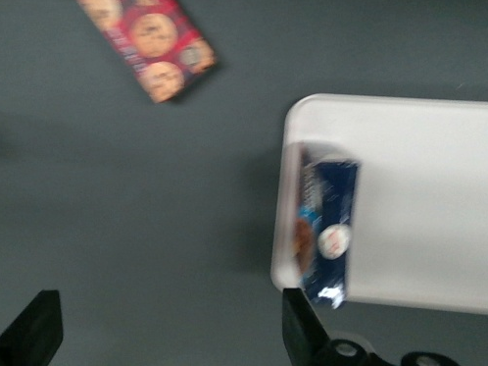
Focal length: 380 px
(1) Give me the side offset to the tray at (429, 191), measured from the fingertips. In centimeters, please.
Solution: 30 centimetres to the right
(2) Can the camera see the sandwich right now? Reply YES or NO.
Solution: NO
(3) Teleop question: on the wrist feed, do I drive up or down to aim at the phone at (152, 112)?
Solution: not in this picture
